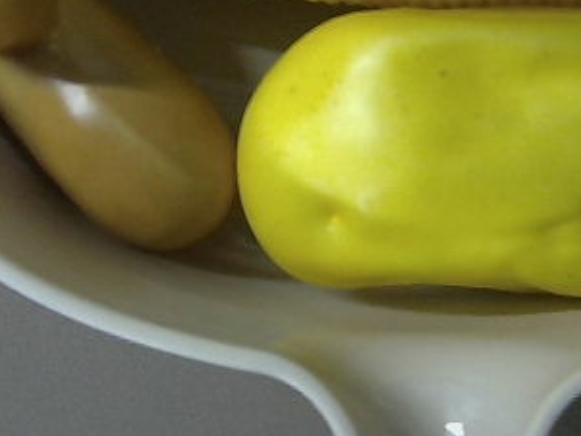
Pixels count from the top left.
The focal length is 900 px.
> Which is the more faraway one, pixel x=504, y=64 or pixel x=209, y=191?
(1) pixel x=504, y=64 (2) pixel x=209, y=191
2
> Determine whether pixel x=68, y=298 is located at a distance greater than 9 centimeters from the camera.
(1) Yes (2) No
1
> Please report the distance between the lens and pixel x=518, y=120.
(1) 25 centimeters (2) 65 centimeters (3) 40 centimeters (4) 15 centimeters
4
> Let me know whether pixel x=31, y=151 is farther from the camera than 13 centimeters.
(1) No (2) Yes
2
